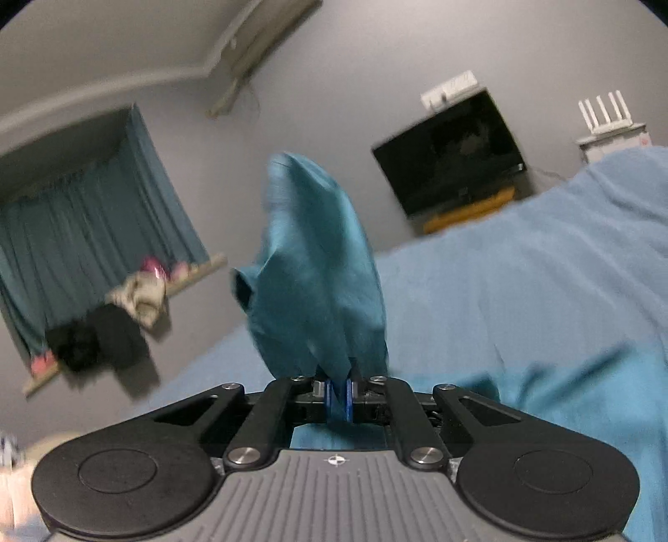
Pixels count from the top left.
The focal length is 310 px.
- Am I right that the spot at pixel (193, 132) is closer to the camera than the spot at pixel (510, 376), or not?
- no
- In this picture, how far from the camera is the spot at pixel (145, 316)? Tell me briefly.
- The camera sees the spot at pixel (145, 316) at a depth of 5.4 ft.
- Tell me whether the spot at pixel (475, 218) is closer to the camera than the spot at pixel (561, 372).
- no
